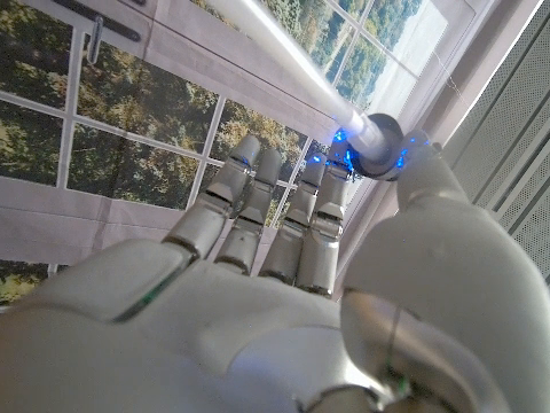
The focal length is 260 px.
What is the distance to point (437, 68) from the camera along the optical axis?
571mm

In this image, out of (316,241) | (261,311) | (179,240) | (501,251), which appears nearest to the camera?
(501,251)

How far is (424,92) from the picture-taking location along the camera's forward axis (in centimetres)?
59.2

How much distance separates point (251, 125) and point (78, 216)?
344 millimetres

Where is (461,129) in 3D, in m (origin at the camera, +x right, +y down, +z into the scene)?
(0.974, -0.375, 1.222)

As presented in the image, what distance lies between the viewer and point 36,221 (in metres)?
0.50

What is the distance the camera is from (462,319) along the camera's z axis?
4.2 centimetres

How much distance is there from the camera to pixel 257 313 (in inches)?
2.65

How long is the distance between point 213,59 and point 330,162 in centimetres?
39.6

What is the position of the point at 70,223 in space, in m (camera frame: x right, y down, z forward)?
(-0.357, 0.029, 0.515)

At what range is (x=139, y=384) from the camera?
5.1 cm

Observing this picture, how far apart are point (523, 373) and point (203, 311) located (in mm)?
65

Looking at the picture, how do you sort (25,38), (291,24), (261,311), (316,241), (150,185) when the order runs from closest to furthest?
(261,311)
(316,241)
(25,38)
(291,24)
(150,185)

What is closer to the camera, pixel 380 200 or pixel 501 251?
pixel 501 251

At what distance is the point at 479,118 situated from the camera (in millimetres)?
1156

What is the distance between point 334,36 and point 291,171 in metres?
0.26

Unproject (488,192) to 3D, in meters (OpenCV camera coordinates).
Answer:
(0.987, -0.063, 1.053)

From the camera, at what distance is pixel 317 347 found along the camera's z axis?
0.06 m

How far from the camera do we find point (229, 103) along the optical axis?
1.627 feet

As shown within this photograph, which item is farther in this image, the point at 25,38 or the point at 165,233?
the point at 165,233

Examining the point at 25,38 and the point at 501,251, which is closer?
the point at 501,251

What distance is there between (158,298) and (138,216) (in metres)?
0.53

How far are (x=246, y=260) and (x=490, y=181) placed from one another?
1.39m
